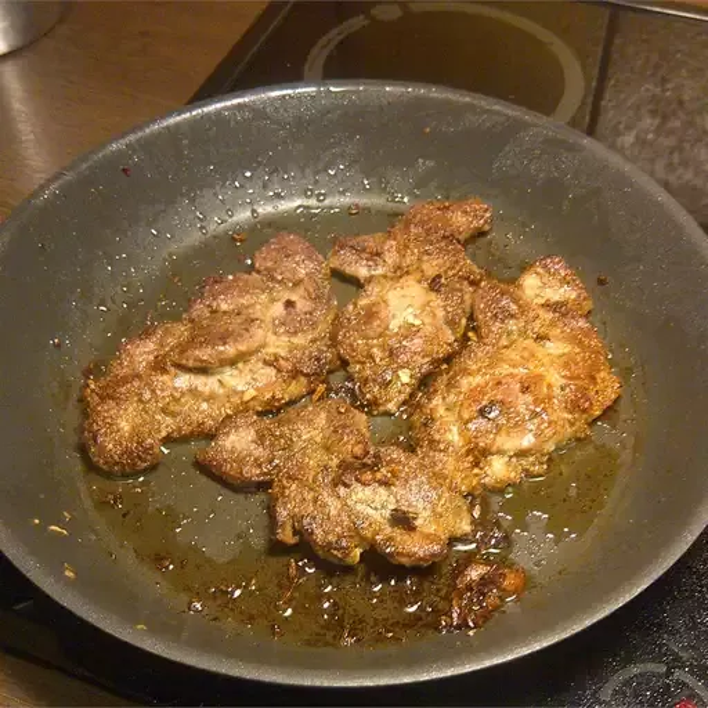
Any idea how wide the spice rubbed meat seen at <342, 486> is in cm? 5.5
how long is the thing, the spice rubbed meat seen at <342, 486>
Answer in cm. 10.5
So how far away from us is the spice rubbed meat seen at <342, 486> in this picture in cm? 48.9
